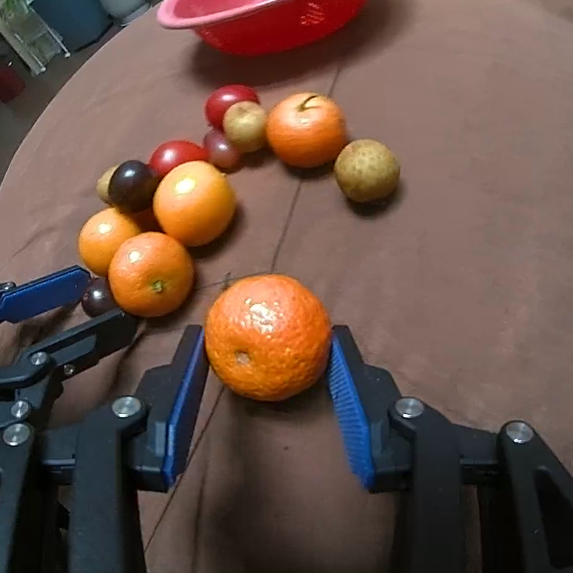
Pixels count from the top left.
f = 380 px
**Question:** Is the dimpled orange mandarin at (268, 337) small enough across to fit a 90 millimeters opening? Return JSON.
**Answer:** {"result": true}

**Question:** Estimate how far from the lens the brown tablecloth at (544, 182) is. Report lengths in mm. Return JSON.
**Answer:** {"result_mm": 133}

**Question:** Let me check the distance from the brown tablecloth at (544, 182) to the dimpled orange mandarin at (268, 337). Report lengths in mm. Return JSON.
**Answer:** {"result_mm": 136}

